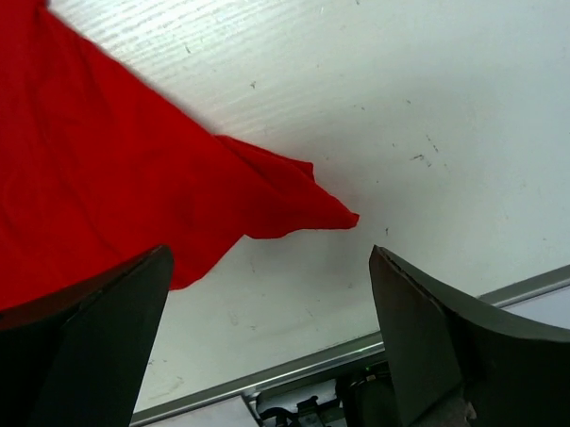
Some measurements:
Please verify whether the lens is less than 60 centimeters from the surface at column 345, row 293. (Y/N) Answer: Y
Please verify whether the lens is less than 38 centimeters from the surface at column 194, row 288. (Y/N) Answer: Y
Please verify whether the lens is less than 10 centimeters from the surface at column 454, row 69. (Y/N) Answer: N
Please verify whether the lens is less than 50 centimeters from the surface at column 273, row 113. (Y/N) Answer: Y
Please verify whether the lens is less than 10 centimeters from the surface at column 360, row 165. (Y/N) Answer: N
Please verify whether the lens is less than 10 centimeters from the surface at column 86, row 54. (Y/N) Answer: N
